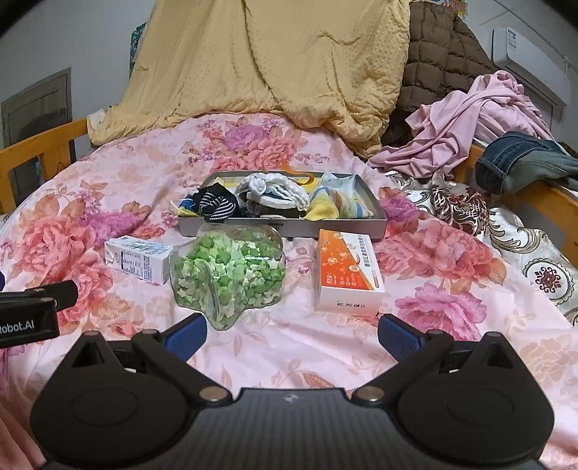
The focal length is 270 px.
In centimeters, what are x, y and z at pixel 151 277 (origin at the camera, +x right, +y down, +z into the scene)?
(-18.7, 3.5, 31.7)

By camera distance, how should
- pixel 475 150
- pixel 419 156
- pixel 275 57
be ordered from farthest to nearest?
pixel 275 57
pixel 419 156
pixel 475 150

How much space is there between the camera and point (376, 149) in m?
0.82

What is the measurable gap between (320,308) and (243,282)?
0.10 metres

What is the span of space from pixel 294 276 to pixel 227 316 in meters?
0.12

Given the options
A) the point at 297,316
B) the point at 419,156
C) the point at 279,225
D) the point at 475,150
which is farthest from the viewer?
the point at 419,156

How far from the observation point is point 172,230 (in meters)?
0.44

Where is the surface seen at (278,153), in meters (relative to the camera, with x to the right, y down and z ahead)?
(-0.042, -0.285, 0.750)

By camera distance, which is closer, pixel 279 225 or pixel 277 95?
pixel 279 225

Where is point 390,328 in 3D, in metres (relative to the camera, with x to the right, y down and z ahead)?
(0.044, 0.035, 0.111)

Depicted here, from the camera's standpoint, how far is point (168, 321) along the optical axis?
10.23 inches

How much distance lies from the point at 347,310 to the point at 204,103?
83.7 cm

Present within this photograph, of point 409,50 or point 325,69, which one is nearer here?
point 409,50

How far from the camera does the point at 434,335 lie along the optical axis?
0.273ft

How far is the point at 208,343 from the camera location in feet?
0.88

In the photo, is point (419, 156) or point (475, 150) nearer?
point (475, 150)

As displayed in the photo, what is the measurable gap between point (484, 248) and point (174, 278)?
42.8 cm

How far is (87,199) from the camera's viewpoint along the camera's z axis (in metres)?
0.39

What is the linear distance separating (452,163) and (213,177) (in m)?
0.59

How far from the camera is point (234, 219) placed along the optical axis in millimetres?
418

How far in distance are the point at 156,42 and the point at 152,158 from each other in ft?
2.65

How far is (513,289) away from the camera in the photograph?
0.26 metres

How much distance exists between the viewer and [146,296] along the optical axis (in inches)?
10.89
